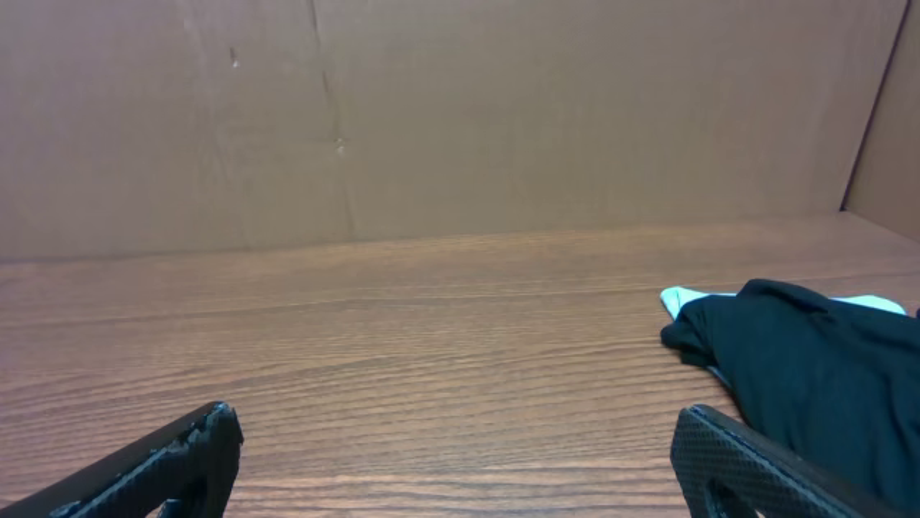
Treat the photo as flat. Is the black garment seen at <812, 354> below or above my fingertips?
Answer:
The black garment seen at <812, 354> appears above the fingertips in the photo.
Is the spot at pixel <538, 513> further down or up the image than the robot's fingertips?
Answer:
The spot at pixel <538, 513> is further down in the image.
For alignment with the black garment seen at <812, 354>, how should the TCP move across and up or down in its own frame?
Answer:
Shift 24.9 centimeters right and 12.5 centimeters down.
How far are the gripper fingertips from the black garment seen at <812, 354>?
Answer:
Something like 34.1 centimeters.
